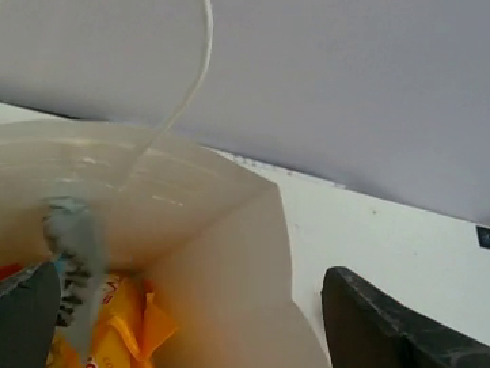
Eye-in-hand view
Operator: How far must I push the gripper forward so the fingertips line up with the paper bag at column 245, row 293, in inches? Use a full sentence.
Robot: Along the tool axis, the paper bag at column 245, row 293 sits beyond the tool tip by 2.4 inches.
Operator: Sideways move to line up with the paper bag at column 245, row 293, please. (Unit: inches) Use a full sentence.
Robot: The left/right gap between the gripper fingers and the paper bag at column 245, row 293 measures 1.0 inches to the right.
